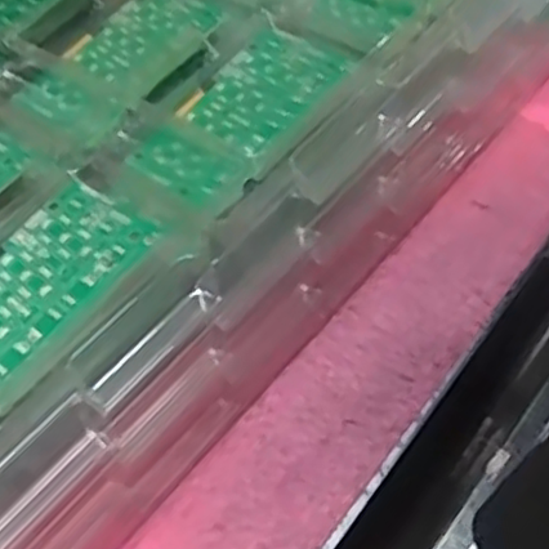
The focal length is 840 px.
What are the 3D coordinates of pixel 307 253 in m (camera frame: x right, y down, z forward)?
(0.012, -0.008, 0.304)

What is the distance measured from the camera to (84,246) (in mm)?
290

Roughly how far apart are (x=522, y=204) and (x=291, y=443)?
0.147m

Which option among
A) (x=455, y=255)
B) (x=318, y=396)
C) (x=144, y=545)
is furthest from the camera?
(x=455, y=255)

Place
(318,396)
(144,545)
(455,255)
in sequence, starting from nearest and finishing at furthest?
(144,545)
(318,396)
(455,255)

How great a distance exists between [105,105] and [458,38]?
0.146 metres

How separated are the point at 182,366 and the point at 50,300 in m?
0.049

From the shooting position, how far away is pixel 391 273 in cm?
34.2

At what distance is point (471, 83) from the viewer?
0.346 metres

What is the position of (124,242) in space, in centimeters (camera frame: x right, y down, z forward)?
(-5.2, -1.1, 28.9)

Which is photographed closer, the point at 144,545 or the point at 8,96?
the point at 144,545

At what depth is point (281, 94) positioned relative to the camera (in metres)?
0.335

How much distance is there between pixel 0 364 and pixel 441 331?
0.531ft

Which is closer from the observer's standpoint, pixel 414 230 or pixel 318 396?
pixel 318 396

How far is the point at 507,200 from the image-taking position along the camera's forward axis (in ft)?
1.179

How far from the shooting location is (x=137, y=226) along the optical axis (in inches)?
11.48

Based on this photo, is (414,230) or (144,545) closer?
(144,545)

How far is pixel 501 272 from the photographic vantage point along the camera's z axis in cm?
33.6

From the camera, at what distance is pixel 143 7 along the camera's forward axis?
38.1 centimetres

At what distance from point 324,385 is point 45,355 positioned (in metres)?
0.103

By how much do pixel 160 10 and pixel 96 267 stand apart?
15.2cm

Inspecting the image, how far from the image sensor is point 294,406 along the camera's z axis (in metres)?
0.308

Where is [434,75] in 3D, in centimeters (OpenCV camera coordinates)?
(6.5, -8.1, 33.8)
